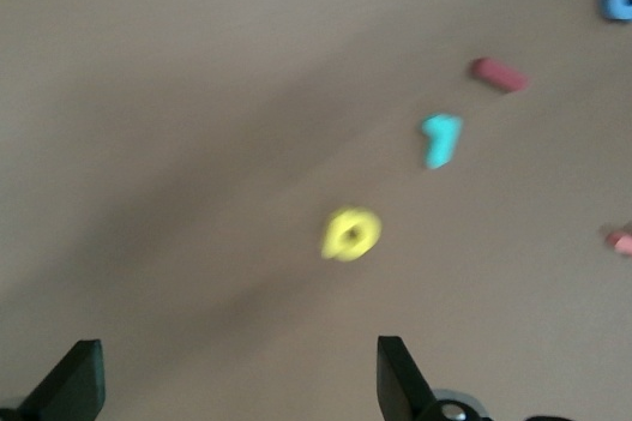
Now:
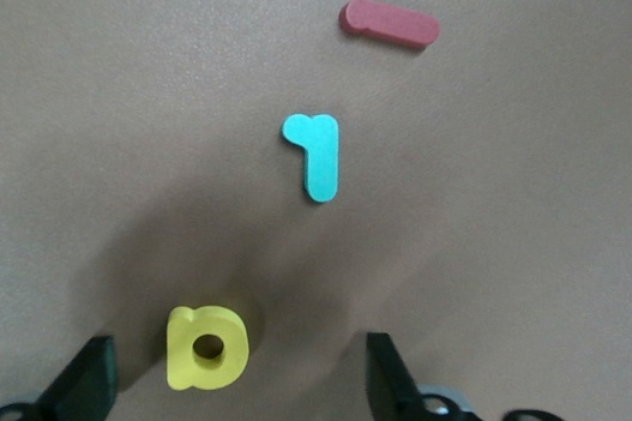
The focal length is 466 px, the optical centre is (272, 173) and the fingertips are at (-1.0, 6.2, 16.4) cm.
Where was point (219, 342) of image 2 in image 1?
[355, 234]
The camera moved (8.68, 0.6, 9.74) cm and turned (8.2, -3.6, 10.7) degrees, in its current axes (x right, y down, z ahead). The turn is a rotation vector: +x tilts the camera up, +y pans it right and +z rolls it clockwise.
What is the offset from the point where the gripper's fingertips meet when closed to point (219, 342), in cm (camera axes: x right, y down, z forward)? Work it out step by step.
In image 1: (355, 234)
Lens distortion: small
Corrected for the turn = (355, 234) rotated by (-8.2, 3.6, -10.7) degrees = (405, 284)
Shift in x = 405 − 219 = 186 px
Pixels from centre = 405 − 272 = 133 px
Depth = (focal length × move right − pixels from centre × move ahead) / shift = (466 × 8.68 − 133 × 9.74) / 186 = (4044.88 − 1295.42) / 186 = 2749.46 / 186 = 14.8 cm
Right of the camera = (x − centre x) × depth / focal length = (219 − 272) × 14.8 / 466 = -1.7 cm
Down from the camera = (y − centre y) × depth / focal length = (342 − 173) × 14.8 / 466 = 5.4 cm
From the fingertips = (right, down, depth) − fingertips = (-1.7, 5.4, 14.8) − (-1.0, 6.2, 16.4) = (-0.7, -0.8, -1.6) cm
Between the fingers? maybe
